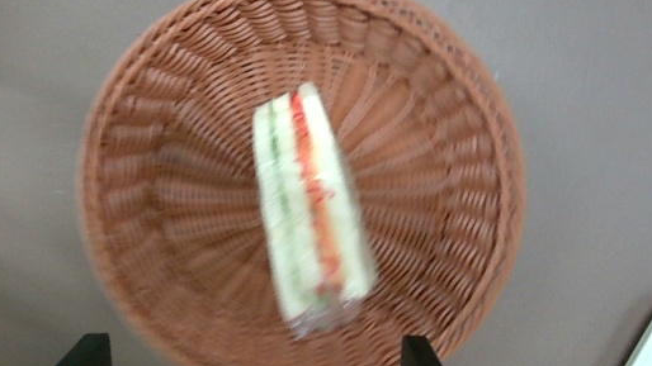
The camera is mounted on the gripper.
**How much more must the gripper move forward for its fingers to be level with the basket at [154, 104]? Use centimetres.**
Something like 19.2 centimetres.

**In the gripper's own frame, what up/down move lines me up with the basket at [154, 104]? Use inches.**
Move the gripper 3.1 inches up.

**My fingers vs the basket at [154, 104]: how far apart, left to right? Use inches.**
Roughly 3.3 inches left for the basket at [154, 104].

